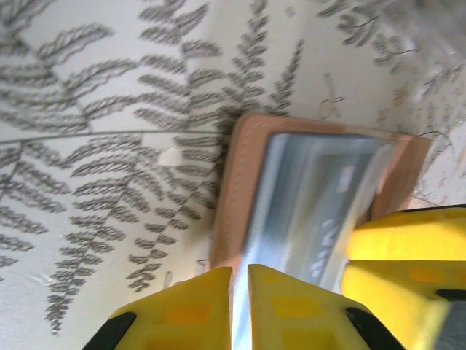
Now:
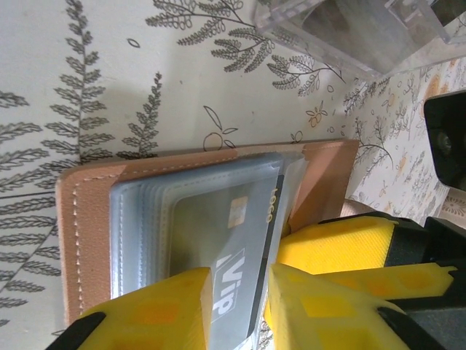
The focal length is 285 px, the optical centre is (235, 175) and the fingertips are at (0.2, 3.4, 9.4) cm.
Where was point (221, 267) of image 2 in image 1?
[324, 229]
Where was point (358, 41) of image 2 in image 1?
[456, 22]
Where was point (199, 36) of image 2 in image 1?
[331, 10]
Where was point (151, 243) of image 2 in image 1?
[291, 191]
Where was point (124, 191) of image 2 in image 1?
[279, 141]
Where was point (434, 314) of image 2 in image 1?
out of view
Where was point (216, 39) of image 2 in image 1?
[342, 14]
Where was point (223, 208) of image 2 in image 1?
[339, 172]
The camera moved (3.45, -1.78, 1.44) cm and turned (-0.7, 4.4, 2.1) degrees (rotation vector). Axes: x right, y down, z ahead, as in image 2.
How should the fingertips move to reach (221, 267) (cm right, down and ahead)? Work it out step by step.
Match in image 1: (324, 229)
Lens distortion: small
Without the rotation = (324, 229) rotated by (0.7, -4.4, -2.1) degrees = (302, 221)
Shift in x = 302 - 221 = 81 px
Pixels from centre = 302 - 235 = 67 px
Depth = (focal length · move right - pixels from centre · move ahead) / shift = (285 · 3.45 - 67 · 1.44) / 81 = (983.25 - 96.48) / 81 = 886.77 / 81 = 10.9 cm
Right of the camera = (x - centre x) · depth / focal length = (221 - 235) · 10.9 / 285 = -0.5 cm
Down from the camera = (y - centre y) · depth / focal length = (267 - 175) · 10.9 / 285 = 3.5 cm
From the fingertips = (right, down, depth) - fingertips = (-0.5, 3.5, 10.9) - (0.2, 3.4, 9.4) = (-0.7, 0.1, 1.5) cm
Is that point where the fingertips would close? maybe
